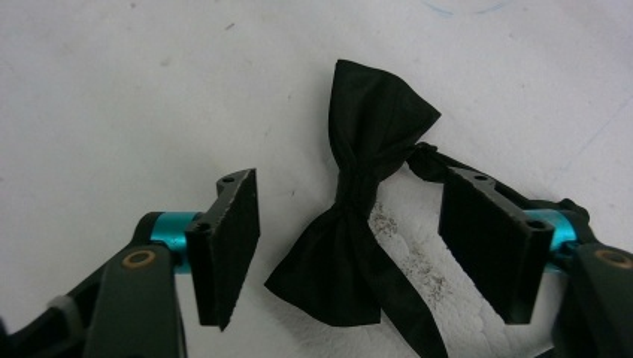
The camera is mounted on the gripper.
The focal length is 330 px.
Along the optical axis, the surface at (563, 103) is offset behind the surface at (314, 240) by 1.1 inches.
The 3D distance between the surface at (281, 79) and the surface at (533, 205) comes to 4.2 inches.
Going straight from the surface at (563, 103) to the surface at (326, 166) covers 4.3 inches.
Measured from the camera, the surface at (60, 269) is 4.9 inches away.
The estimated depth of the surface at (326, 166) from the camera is 5.3 inches.
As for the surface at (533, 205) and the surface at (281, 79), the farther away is the surface at (281, 79).
